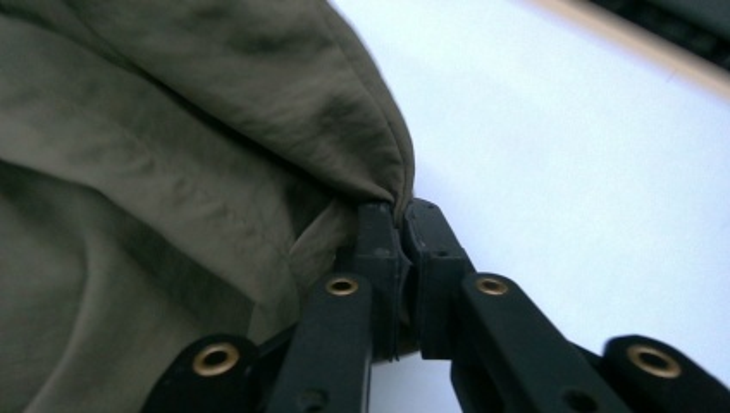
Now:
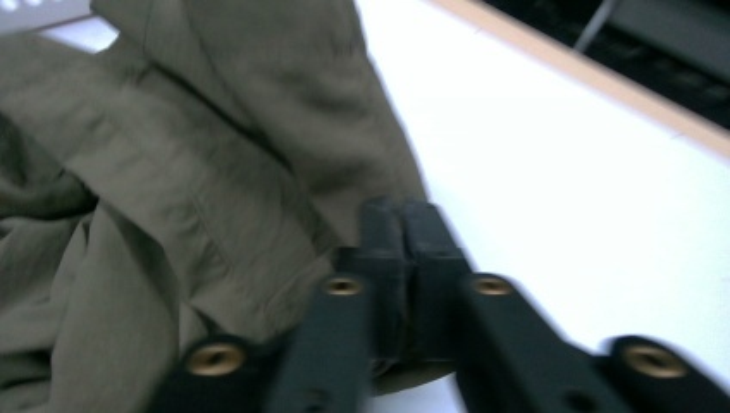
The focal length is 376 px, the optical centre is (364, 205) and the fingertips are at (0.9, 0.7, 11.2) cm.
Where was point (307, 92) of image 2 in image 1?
[237, 28]
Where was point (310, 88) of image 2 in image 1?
[240, 22]
